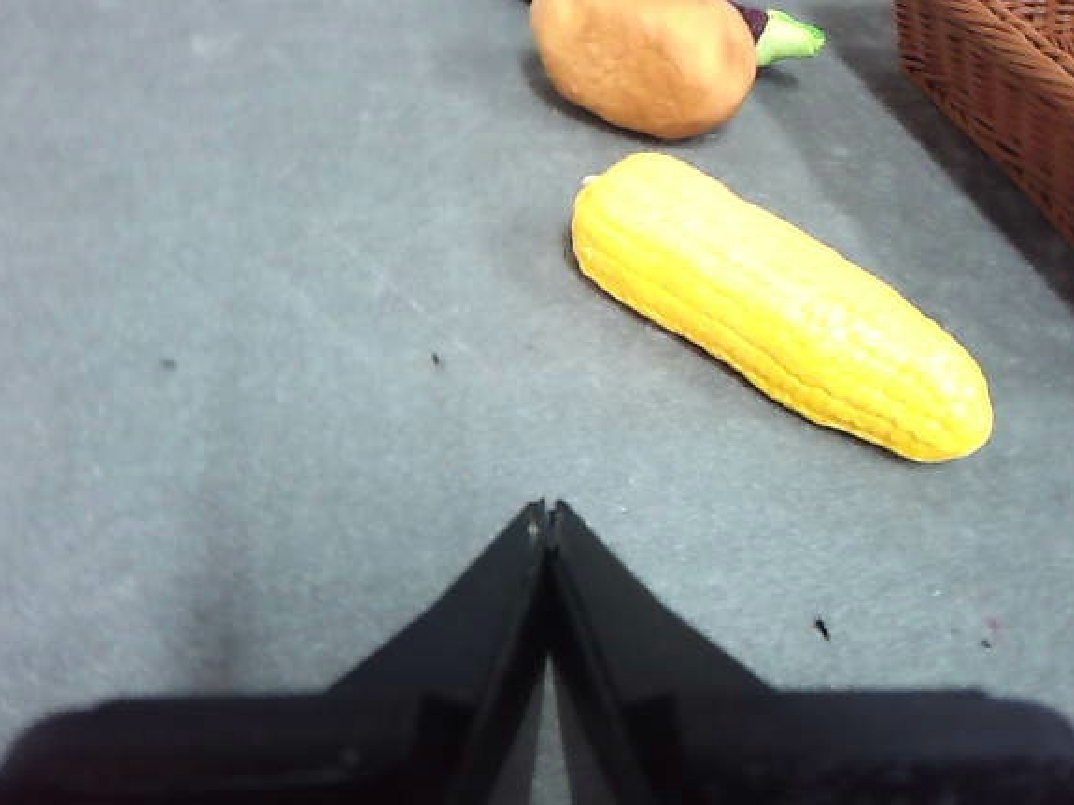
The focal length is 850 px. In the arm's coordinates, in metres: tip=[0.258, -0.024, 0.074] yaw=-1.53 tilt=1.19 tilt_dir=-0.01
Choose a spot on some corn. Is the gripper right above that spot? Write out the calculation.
Corn: at (776, 307)
Where the gripper would land: (513, 719)
Error right in the image ≈ 0.067 m
Error up in the image ≈ 0.101 m
Image right, in the arm's axes = (cos(yaw), sin(yaw)) = (cos(-1.53), sin(-1.53)) = (0.041, -0.999)
Image up, in the arm's axes = (-sin(yaw), cos(yaw)) = (0.999, 0.041)
Move = error right * image right + error up * image up = 0.067 * (0.041, -0.999) + 0.101 * (0.999, 0.041) = (0.104, -0.063) m
Goal = tip + move = (0.258, -0.024) + (0.104, -0.063) = (0.362, -0.087) m
Length of the move = sqrt(0.104^2 + (-0.063)^2) = 0.122 m
Lined up (within 0.02 m)? 0.122 >= 0.02, so no
